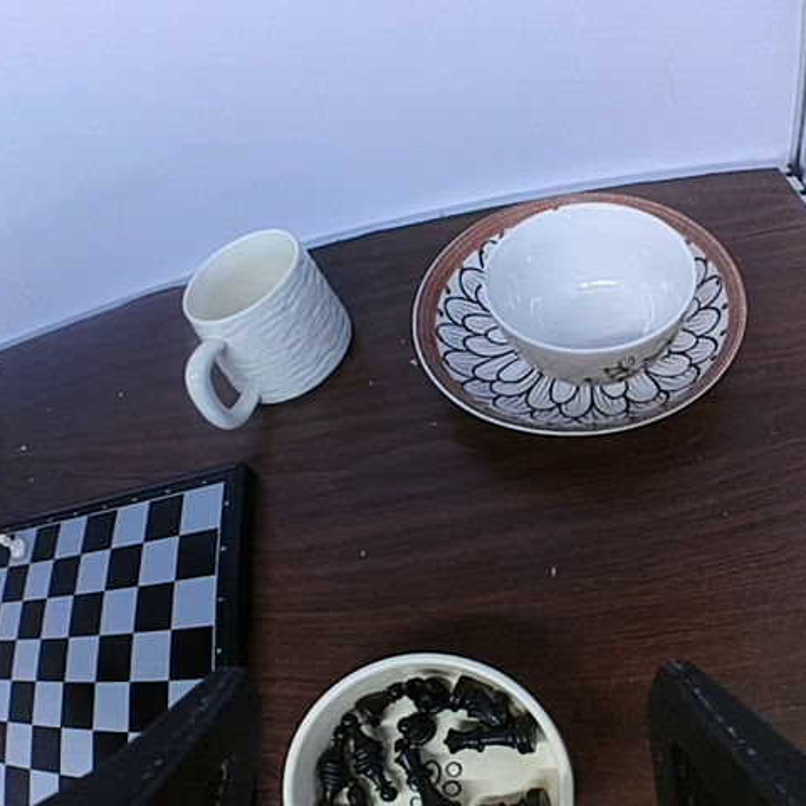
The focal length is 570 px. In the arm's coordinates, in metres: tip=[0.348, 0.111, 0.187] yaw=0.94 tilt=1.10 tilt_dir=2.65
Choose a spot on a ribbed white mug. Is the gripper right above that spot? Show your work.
Ribbed white mug: at (266, 314)
Going straight down, the gripper lands at: (544, 743)
Error right in the image ≈ -0.142 m
Error up in the image ≈ 0.239 m
Image right, in the arm's axes = (cos(yaw), sin(yaw)) = (cos(0.94), sin(0.94)) = (0.590, 0.808)
Image up, in the arm's axes = (-sin(yaw), cos(yaw)) = (-0.808, 0.590)
Move = error right * image right + error up * image up = -0.142 * (0.590, 0.808) + 0.239 * (-0.808, 0.590) = (-0.277, 0.026) m
Target = tip + move = (0.348, 0.111) + (-0.277, 0.026) = (0.071, 0.137) m
Length of the move = sqrt((-0.277)^2 + 0.026^2) = 0.278 m
Lined up (within 0.02 m)? 0.278 >= 0.02, so no
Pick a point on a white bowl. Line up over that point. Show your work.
White bowl: at (591, 281)
Going straight down, the gripper lands at: (544, 743)
Error right in the image ≈ 0.056 m
Error up in the image ≈ 0.253 m
Image right, in the arm's axes = (cos(yaw), sin(yaw)) = (cos(0.94), sin(0.94)) = (0.590, 0.808)
Image up, in the arm's axes = (-sin(yaw), cos(yaw)) = (-0.808, 0.590)
Move = error right * image right + error up * image up = 0.056 * (0.590, 0.808) + 0.253 * (-0.808, 0.590) = (-0.171, 0.195) m
Target = tip + move = (0.348, 0.111) + (-0.171, 0.195) = (0.177, 0.306) m
Length of the move = sqrt((-0.171)^2 + 0.195^2) = 0.259 m
Already lined up (within 0.02 m)? 0.259 >= 0.02, so no
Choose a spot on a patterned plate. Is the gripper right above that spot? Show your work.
Patterned plate: at (464, 351)
Going straight down, the gripper lands at: (544, 743)
Error right in the image ≈ -0.032 m
Error up in the image ≈ 0.232 m
Image right, in the arm's axes = (cos(yaw), sin(yaw)) = (cos(0.94), sin(0.94)) = (0.590, 0.808)
Image up, in the arm's axes = (-sin(yaw), cos(yaw)) = (-0.808, 0.590)
Move = error right * image right + error up * image up = -0.032 * (0.590, 0.808) + 0.232 * (-0.808, 0.590) = (-0.206, 0.111) m
Target = tip + move = (0.348, 0.111) + (-0.206, 0.111) = (0.142, 0.222) m
Length of the move = sqrt((-0.206)^2 + 0.111^2) = 0.234 m
Lined up (within 0.02 m)? 0.234 >= 0.02, so no
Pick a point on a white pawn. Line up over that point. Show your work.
White pawn: at (12, 544)
Going straight down, the gripper lands at: (544, 743)
Error right in the image ≈ -0.407 m
Error up in the image ≈ 0.119 m
Image right, in the arm's axes = (cos(yaw), sin(yaw)) = (cos(0.94), sin(0.94)) = (0.590, 0.808)
Image up, in the arm's axes = (-sin(yaw), cos(yaw)) = (-0.808, 0.590)
Move = error right * image right + error up * image up = -0.407 * (0.590, 0.808) + 0.119 * (-0.808, 0.590) = (-0.336, -0.259) m
Target = tip + move = (0.348, 0.111) + (-0.336, -0.259) = (0.012, -0.148) m
Length of the move = sqrt((-0.336)^2 + (-0.259)^2) = 0.424 m
Already lined up (within 0.02 m)? 0.424 >= 0.02, so no
